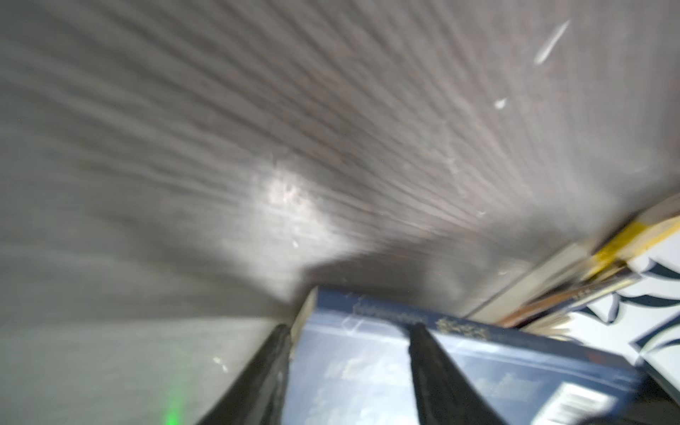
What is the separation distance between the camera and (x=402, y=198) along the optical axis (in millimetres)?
82

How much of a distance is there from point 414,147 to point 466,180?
34 millimetres

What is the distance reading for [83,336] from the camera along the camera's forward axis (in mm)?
63

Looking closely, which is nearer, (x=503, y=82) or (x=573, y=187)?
(x=503, y=82)

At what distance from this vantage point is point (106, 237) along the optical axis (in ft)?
0.163

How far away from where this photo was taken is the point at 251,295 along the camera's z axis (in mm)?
81

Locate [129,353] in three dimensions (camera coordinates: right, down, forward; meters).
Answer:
(-0.068, 0.044, 0.074)

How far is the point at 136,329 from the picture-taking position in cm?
6.9

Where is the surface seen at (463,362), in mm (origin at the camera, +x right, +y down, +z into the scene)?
(52, 67, 107)

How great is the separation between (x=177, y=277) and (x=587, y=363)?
0.185 m

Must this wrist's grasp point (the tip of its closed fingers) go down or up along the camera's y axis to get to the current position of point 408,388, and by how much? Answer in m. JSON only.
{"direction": "down", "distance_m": 0.028}

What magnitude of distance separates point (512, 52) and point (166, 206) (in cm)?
9.1

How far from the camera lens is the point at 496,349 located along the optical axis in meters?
0.107

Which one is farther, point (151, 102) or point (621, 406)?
point (621, 406)

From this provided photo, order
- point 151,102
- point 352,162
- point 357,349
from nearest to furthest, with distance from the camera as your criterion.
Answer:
point 151,102 < point 352,162 < point 357,349

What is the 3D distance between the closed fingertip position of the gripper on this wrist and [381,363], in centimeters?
2.0

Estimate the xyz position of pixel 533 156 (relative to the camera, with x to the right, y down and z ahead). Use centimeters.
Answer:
(7.6, -1.8, 9.8)

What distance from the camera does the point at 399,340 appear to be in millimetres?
97

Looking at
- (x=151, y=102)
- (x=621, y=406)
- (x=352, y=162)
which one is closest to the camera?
(x=151, y=102)

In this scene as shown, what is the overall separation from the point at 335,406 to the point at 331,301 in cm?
5.1

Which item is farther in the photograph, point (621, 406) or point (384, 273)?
point (621, 406)

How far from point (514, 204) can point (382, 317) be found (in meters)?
0.087

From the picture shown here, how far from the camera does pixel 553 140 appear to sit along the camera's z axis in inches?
3.83

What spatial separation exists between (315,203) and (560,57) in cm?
8.3

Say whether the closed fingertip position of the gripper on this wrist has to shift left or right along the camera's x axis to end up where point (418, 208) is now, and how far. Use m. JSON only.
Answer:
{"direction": "right", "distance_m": 0.027}

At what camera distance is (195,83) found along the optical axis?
0.131 feet

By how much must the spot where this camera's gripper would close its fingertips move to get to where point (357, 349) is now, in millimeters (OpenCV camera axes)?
(4, 4, 1)
